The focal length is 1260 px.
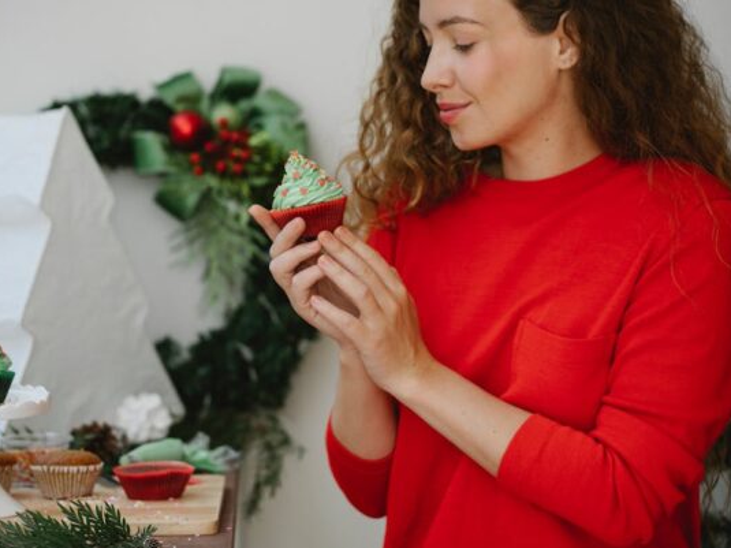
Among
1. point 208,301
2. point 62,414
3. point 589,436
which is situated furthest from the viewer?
point 208,301

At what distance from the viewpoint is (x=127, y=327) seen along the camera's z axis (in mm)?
2484

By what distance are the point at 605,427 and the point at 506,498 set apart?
158mm

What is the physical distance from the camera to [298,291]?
4.78 feet

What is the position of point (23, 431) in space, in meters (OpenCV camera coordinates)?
(-0.61, 0.28, 2.23)

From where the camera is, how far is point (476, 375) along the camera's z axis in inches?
61.1

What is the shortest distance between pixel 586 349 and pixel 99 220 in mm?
1257

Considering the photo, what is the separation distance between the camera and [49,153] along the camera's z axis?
235 centimetres

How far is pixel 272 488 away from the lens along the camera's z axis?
2770mm

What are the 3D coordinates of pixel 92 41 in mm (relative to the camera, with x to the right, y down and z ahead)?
(-603, -513, 2764)

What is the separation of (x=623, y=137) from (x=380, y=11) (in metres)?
1.36

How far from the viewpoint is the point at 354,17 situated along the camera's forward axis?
2.88 m

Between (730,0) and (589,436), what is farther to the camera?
(730,0)

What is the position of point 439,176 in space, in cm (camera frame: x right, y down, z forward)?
(10, -13, 167)

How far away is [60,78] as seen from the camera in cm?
275

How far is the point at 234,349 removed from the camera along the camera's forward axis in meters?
2.72

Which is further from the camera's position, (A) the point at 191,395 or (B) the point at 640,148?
(A) the point at 191,395

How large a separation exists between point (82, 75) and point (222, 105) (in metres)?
0.33

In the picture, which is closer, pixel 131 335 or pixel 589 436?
pixel 589 436

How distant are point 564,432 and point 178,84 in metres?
1.54

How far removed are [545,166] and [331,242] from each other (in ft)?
1.12

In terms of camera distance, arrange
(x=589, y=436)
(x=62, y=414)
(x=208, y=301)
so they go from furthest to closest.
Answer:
(x=208, y=301) > (x=62, y=414) > (x=589, y=436)

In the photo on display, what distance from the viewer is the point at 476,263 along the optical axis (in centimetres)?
159
